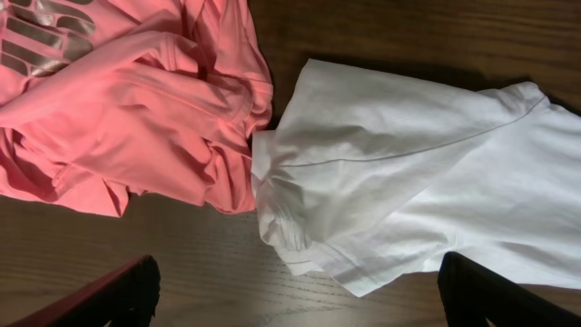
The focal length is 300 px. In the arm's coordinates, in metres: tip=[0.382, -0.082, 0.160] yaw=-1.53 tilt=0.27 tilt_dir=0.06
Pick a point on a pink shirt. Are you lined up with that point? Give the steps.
Pink shirt: pixel (136, 123)
Where the gripper would land: (292, 176)
Error right in the image ≈ -0.113 m
Error up in the image ≈ 0.040 m
Image right, in the arm's axes = (cos(yaw), sin(yaw)) = (cos(-1.53), sin(-1.53)) = (0.041, -0.999)
Image up, in the arm's axes = (-sin(yaw), cos(yaw)) = (0.999, 0.041)
Move = error right * image right + error up * image up = -0.113 * (0.041, -0.999) + 0.040 * (0.999, 0.041) = (0.035, 0.115) m
Goal = tip + move = (0.382, -0.082) + (0.035, 0.115) = (0.417, 0.033) m
Distance to move = sqrt(0.035^2 + 0.115^2) = 0.120 m
Lined up (within 0.02 m)? 0.120 >= 0.02, so no
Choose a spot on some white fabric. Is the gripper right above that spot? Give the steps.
White fabric: pixel (412, 168)
Where the gripper would land: (292, 176)
Error right in the image ≈ 0.091 m
Error up in the image ≈ 0.007 m
Image right, in the arm's axes = (cos(yaw), sin(yaw)) = (cos(-1.53), sin(-1.53)) = (0.041, -0.999)
Image up, in the arm's axes = (-sin(yaw), cos(yaw)) = (0.999, 0.041)
Move = error right * image right + error up * image up = 0.091 * (0.041, -0.999) + 0.007 * (0.999, 0.041) = (0.011, -0.091) m
Goal = tip + move = (0.382, -0.082) + (0.011, -0.091) = (0.393, -0.173) m
Distance to move = sqrt(0.011^2 + (-0.091)^2) = 0.092 m
Lined up (within 0.02 m)? 0.092 >= 0.02, so no
